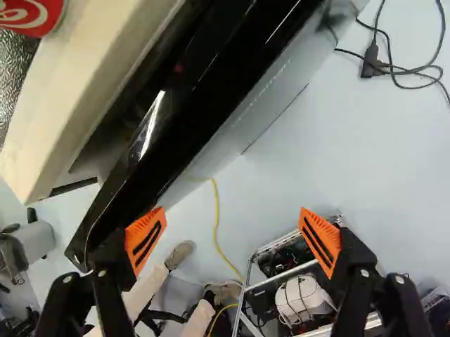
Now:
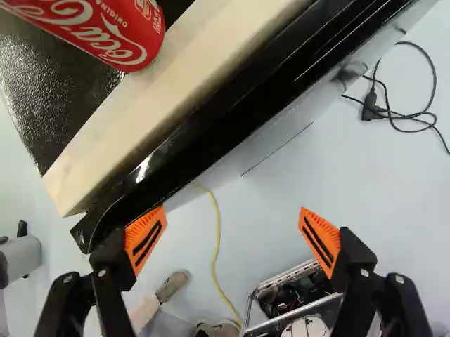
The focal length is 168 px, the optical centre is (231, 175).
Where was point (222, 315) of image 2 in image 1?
[226, 276]
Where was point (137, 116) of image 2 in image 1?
[61, 90]
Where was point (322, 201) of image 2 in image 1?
[318, 168]
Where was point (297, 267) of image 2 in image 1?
[293, 232]
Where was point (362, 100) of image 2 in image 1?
[362, 54]
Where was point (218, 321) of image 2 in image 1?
[223, 282]
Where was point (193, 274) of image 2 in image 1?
[197, 244]
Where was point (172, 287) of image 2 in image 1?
[179, 256]
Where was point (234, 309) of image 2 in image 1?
[237, 271]
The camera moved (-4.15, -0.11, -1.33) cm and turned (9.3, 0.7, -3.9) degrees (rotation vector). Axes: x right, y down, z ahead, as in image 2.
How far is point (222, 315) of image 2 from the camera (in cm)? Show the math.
Match in image 1: (226, 276)
Lens distortion: small
Without the rotation = (226, 276) rotated by (-9.3, -0.7, 3.9) degrees = (214, 317)
Disparity in x = 214 - 222 = -8 px, too small to triangulate
Depth by eye: about 104.3 cm
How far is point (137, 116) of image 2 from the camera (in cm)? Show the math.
Match in image 1: (61, 90)
Lens distortion: too large to triangulate
Depth by eye: about 13.6 cm
